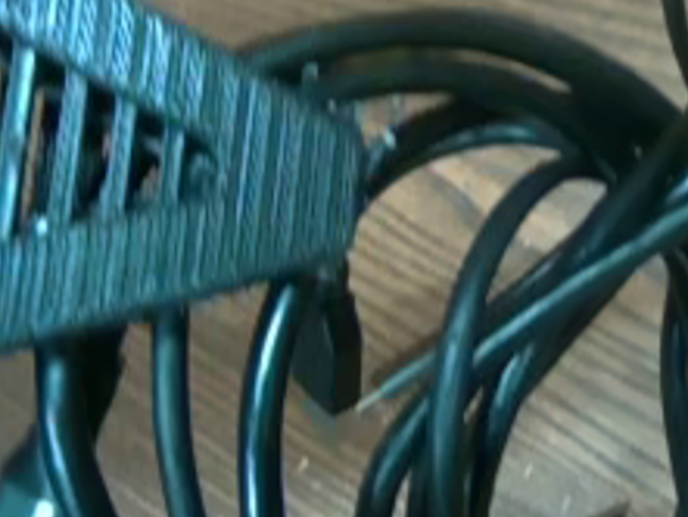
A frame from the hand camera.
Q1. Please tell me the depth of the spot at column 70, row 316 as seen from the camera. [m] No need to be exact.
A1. 0.10

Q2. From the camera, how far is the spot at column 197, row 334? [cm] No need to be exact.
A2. 30

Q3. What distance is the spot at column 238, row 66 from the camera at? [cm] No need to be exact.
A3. 11

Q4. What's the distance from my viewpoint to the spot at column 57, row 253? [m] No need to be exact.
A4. 0.10

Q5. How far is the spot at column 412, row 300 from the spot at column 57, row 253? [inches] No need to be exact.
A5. 7

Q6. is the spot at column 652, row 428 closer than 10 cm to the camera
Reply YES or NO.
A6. NO

